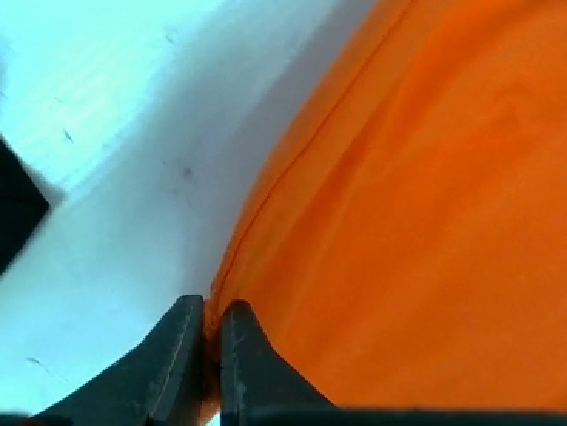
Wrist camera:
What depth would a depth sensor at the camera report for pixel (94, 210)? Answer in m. Looking through the camera, pixel (94, 210) is about 0.216 m away.
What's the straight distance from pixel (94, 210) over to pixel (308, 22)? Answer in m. Pixel (308, 22) lies at a distance from pixel (94, 210) of about 0.101 m.
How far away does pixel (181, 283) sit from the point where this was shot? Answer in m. Judging by eye, pixel (181, 283) is 0.227 m from the camera.
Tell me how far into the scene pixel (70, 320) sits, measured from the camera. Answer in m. The picture puts pixel (70, 320) at a depth of 0.224 m.
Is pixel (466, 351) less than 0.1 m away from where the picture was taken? no
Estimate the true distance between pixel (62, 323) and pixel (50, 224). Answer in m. A straight line from pixel (62, 323) to pixel (50, 224) would be 0.039 m long.
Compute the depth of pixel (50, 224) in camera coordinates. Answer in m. From the lens, pixel (50, 224) is about 0.214 m away.
